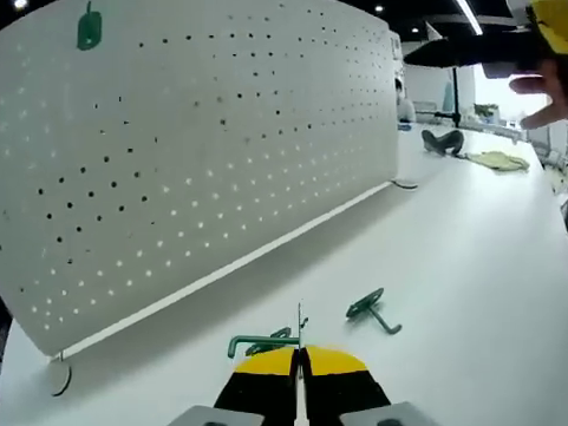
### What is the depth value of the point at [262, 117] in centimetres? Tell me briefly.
28.6 cm, roughly.

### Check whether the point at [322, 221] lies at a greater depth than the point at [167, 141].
yes

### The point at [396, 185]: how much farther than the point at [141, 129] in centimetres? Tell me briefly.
Depth difference is 30.4 cm.

